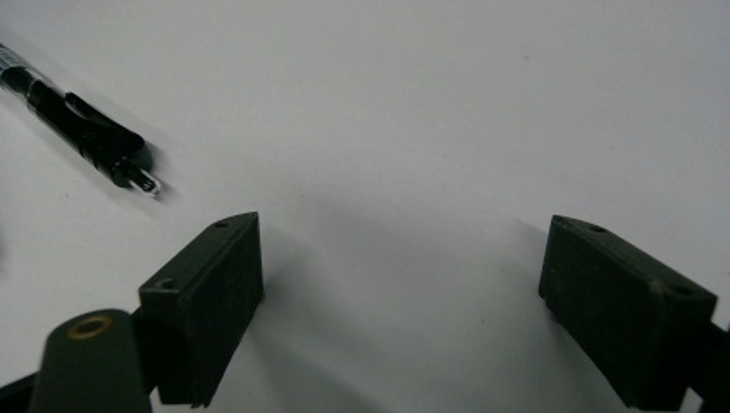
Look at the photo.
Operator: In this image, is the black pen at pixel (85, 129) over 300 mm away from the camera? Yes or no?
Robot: no
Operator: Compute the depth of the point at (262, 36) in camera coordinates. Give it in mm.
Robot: 155 mm
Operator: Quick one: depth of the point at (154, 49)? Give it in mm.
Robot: 152 mm
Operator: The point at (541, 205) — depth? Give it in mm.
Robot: 115 mm
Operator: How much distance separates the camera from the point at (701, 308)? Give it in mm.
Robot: 57 mm
